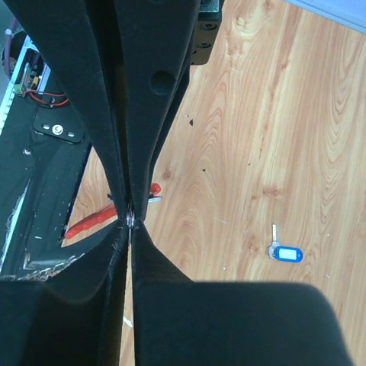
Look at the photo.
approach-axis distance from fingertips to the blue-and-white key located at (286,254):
15.7 cm
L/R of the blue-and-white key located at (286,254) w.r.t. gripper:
Right
